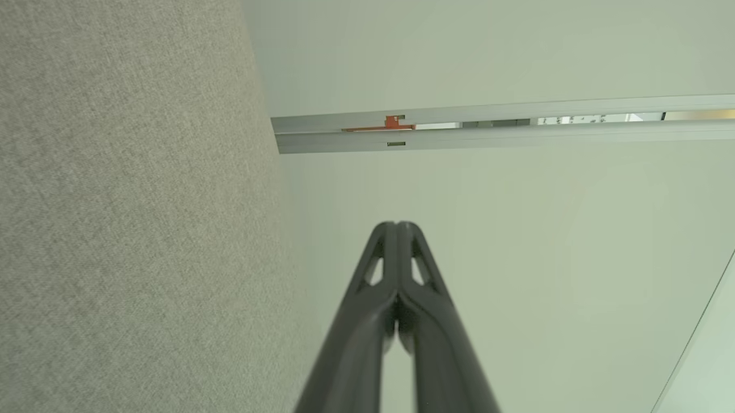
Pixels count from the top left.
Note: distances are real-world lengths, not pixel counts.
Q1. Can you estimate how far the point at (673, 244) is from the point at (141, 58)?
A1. 101.2 centimetres

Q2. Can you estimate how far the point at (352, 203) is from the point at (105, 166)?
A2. 64.9 centimetres

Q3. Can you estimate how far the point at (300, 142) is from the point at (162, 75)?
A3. 54.3 centimetres

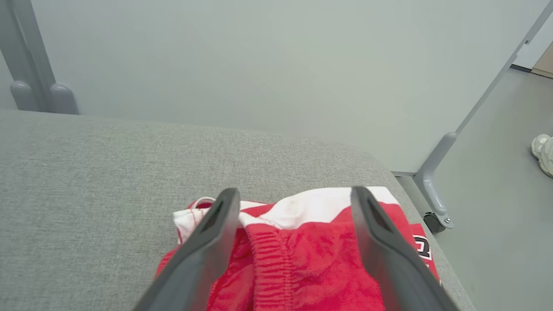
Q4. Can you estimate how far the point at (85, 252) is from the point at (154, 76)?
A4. 45.6 centimetres

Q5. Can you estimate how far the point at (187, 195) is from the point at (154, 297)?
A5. 19.4 centimetres

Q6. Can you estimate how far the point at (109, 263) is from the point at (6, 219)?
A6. 8.5 centimetres

